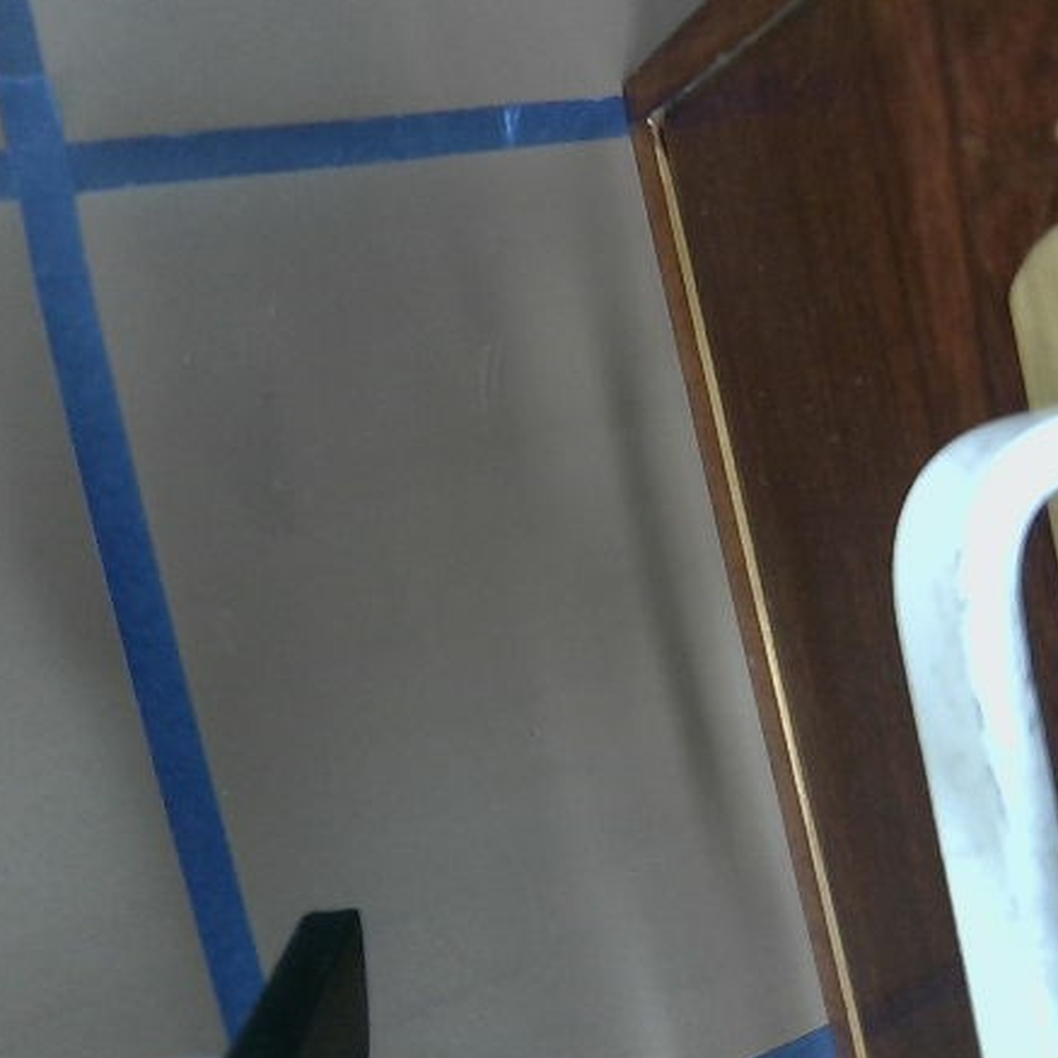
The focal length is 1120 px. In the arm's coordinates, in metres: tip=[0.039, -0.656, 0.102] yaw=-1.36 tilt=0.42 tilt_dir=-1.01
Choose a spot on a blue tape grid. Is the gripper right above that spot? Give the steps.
Blue tape grid: pixel (42, 172)
Spot straight below the gripper: (491, 794)
Offset right in the image ≈ -0.091 m
Offset up in the image ≈ 0.133 m
Image right, in the arm's axes = (cos(yaw), sin(yaw)) = (cos(-1.36), sin(-1.36)) = (0.209, -0.978)
Image up, in the arm's axes = (-sin(yaw), cos(yaw)) = (0.978, 0.209)
Move = offset right · image right + offset up · image up = -0.091 · (0.209, -0.978) + 0.133 · (0.978, 0.209) = (0.111, 0.117) m
Target = tip + move = (0.039, -0.656) + (0.111, 0.117) = (0.150, -0.539) m
Length of the move = √(0.111² + 0.117²) = 0.161 m
Lined up (within 0.02 m)? 0.161 ≥ 0.02, so no
